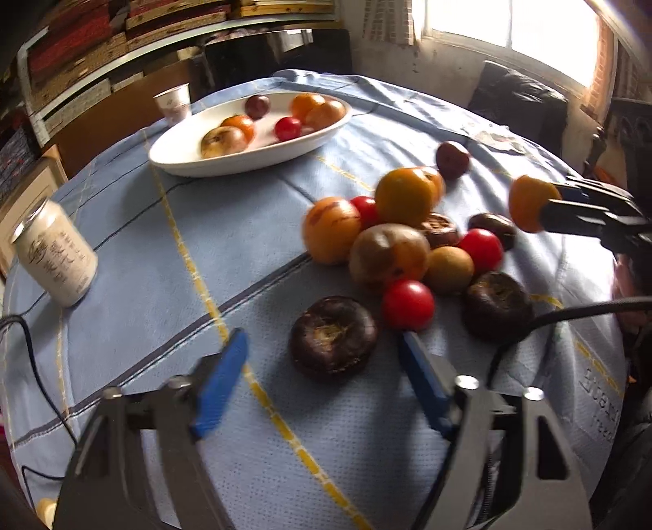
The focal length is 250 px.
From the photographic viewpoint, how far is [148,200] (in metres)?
0.228

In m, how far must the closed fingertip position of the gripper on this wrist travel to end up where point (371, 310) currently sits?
0.031

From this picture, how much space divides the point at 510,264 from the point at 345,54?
179.7 cm

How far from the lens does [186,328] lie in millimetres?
137

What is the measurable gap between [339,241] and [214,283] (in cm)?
8.7

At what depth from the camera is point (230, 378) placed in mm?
90

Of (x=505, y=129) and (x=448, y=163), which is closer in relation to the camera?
(x=448, y=163)

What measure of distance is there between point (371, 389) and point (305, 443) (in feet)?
0.137

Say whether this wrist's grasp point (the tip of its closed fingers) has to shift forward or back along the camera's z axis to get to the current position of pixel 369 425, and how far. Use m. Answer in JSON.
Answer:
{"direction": "back", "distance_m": 0.031}

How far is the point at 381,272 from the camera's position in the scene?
0.125 m

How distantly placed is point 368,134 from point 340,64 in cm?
154.0

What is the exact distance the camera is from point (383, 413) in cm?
10.3

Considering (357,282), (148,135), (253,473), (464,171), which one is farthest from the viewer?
(148,135)

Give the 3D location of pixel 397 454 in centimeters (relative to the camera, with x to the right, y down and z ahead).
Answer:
(3.4, 8.4, 8.8)

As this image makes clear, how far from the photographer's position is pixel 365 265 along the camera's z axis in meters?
0.128

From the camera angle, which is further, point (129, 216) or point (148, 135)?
point (148, 135)

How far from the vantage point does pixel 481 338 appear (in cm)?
11.5

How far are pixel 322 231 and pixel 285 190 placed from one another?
95 millimetres

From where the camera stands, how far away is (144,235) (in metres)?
0.193

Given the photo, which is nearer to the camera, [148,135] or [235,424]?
[235,424]

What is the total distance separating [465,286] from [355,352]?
7.7cm

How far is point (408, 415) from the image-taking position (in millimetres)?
100

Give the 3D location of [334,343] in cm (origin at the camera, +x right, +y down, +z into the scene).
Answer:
(0.5, 3.3, 10.7)

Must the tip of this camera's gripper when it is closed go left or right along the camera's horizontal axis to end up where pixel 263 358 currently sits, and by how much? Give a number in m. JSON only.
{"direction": "left", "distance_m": 0.031}

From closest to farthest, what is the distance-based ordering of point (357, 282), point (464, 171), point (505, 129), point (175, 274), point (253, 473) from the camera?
1. point (253, 473)
2. point (357, 282)
3. point (175, 274)
4. point (464, 171)
5. point (505, 129)

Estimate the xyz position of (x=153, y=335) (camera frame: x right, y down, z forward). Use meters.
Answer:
(-0.111, 0.044, 0.134)

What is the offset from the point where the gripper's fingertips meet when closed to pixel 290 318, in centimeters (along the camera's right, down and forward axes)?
(-1.8, -0.7, 0.9)
